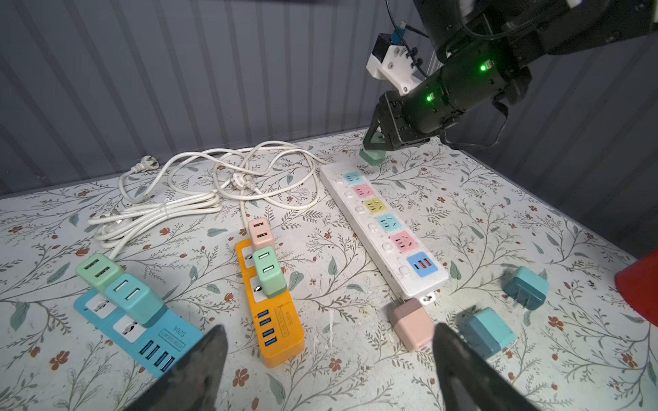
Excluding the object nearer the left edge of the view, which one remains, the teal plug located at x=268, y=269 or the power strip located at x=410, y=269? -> the power strip
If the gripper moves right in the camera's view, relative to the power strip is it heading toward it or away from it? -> toward it
